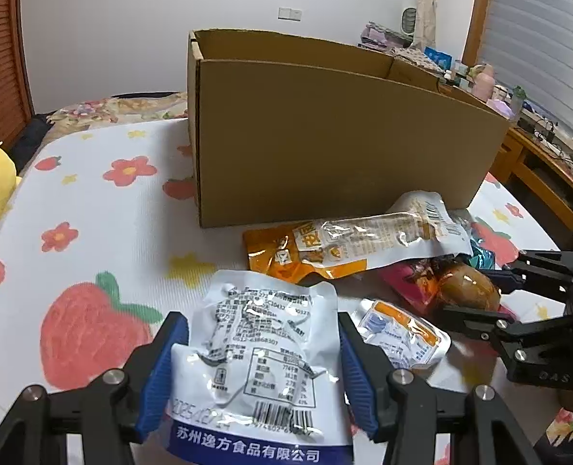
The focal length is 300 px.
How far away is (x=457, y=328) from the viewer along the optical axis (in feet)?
0.545

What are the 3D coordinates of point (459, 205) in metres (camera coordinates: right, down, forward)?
(0.198, -0.032, 0.295)

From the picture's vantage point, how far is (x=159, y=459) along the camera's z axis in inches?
3.79

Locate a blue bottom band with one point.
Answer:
(247,448)

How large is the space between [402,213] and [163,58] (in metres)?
2.028

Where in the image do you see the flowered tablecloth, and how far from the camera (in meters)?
(95, 212), 0.208 meters

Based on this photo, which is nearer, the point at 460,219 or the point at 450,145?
the point at 450,145

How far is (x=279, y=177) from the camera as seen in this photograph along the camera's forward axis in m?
0.200

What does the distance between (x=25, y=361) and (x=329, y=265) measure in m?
0.198

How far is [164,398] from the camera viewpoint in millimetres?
75

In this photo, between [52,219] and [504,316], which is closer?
[504,316]

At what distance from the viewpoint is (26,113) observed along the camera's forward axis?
0.705 m

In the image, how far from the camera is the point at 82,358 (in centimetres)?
12.3

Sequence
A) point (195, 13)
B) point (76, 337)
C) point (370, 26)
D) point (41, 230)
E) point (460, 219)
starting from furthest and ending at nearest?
point (370, 26), point (195, 13), point (460, 219), point (41, 230), point (76, 337)

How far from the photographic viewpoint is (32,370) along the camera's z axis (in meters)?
0.106

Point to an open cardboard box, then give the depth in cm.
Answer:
(335, 140), 19.0 cm

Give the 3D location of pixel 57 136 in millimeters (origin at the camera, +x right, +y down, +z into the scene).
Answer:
(-741, -329, 717)

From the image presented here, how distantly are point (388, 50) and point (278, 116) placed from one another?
211.1 centimetres

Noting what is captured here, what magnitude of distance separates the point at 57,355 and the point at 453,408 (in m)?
0.187

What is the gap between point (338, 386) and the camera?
0.298ft
